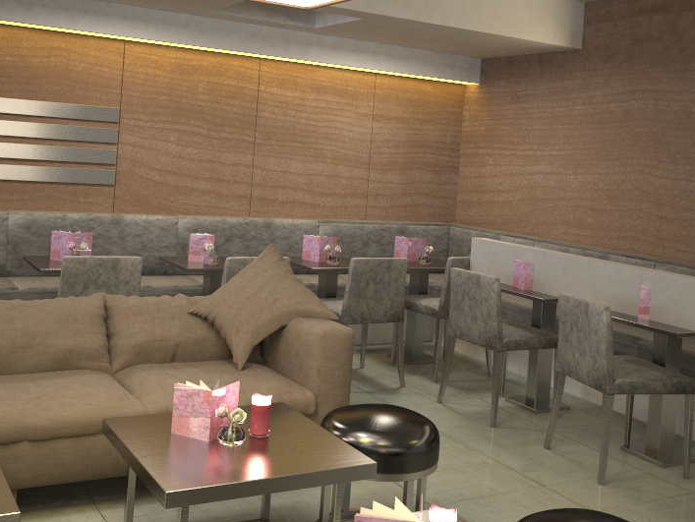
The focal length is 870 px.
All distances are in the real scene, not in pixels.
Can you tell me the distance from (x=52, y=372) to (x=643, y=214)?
364 cm

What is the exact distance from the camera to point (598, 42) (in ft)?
18.7

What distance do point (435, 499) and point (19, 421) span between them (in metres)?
1.60

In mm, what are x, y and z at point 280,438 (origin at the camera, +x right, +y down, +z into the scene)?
(-213, 563, 2855)

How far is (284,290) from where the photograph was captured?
12.4 feet

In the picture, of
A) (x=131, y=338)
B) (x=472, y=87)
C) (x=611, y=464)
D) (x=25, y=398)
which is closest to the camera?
(x=25, y=398)

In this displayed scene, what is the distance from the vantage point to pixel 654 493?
3.77m

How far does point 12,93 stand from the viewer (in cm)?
529

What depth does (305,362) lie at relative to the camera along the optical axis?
11.8 ft

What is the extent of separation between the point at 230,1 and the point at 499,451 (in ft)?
9.44

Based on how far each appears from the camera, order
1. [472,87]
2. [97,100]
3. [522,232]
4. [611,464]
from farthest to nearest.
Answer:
1. [472,87]
2. [522,232]
3. [97,100]
4. [611,464]

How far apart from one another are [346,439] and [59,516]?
1.07 meters

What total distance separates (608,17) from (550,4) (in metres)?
0.39

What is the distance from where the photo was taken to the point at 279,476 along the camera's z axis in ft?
8.33

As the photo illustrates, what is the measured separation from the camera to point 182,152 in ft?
19.3

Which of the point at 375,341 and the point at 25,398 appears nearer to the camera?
the point at 25,398

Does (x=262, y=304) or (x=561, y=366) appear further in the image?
(x=561, y=366)

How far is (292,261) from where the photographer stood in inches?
214

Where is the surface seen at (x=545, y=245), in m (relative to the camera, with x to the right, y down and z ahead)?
(1.35, -0.11, 5.94)

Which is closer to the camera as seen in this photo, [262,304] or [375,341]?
[262,304]

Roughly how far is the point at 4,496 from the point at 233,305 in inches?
61.9

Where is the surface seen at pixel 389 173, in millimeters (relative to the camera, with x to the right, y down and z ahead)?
(329, -680, 6724)

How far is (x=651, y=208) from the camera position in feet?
17.6
